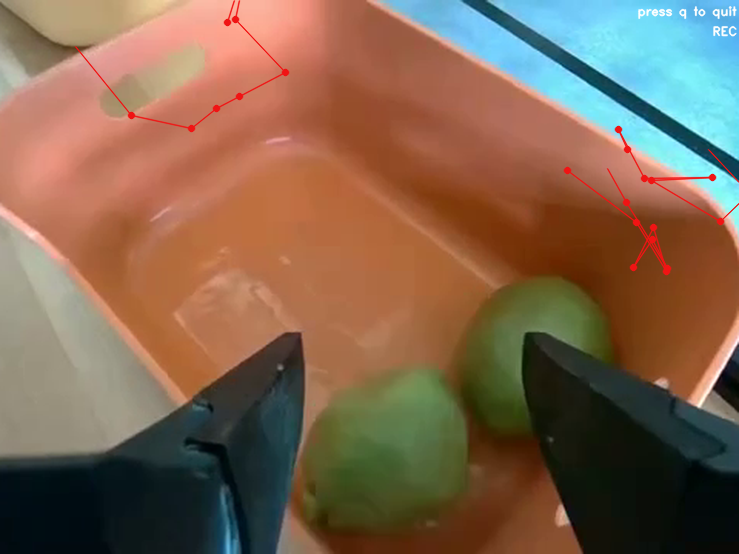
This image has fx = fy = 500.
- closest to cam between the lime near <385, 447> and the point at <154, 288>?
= lime near <385, 447>
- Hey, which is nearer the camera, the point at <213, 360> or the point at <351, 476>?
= point at <351, 476>
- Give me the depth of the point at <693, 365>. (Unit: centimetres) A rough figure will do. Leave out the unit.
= 12
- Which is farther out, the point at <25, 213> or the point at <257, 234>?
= point at <257, 234>
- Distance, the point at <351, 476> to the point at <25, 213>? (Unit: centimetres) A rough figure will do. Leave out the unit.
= 13
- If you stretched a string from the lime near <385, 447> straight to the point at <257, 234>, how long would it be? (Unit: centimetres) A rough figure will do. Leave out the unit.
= 12
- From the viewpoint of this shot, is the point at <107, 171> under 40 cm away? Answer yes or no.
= yes
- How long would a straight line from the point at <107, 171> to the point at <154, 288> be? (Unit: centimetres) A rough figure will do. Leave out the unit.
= 5
